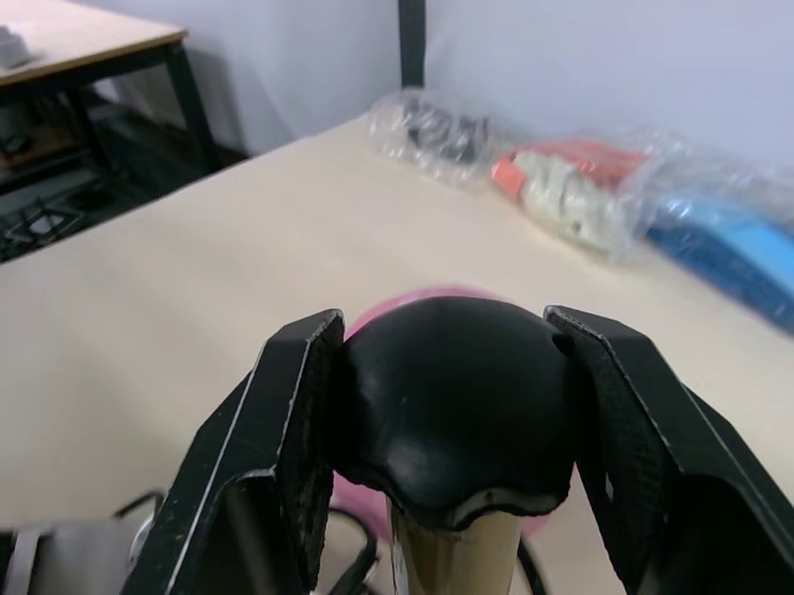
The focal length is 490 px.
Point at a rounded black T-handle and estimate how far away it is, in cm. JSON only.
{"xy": [459, 391], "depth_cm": 7.1}
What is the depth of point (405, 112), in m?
0.76
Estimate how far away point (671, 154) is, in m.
0.60
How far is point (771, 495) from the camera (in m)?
0.06
